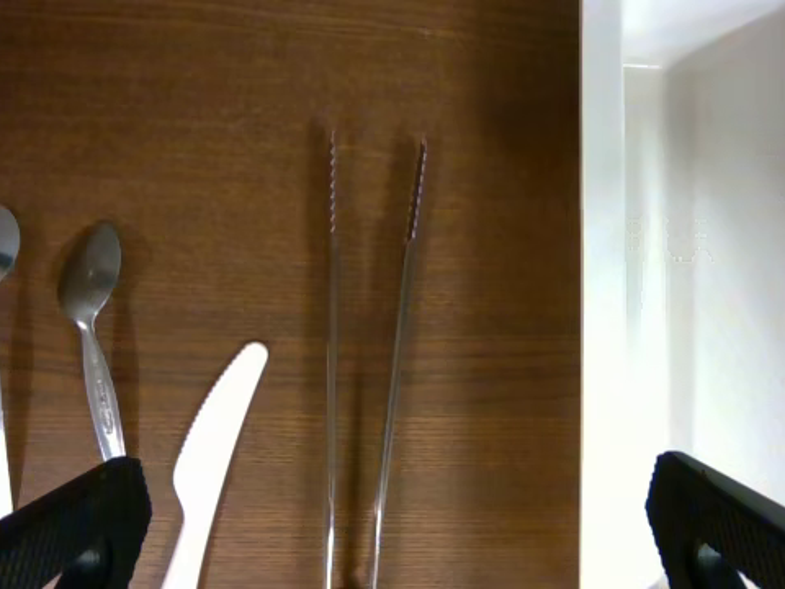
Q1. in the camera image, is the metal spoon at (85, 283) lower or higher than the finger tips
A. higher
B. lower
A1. A

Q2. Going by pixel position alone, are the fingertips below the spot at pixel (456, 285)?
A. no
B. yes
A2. B

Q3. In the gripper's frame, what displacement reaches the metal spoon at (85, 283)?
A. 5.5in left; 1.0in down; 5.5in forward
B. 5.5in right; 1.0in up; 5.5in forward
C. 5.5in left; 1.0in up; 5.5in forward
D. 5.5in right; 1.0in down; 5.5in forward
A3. A

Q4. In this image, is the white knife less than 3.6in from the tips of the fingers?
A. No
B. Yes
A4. A

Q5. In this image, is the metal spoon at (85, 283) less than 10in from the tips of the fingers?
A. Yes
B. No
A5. A

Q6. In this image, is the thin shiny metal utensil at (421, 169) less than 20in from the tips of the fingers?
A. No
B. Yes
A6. B

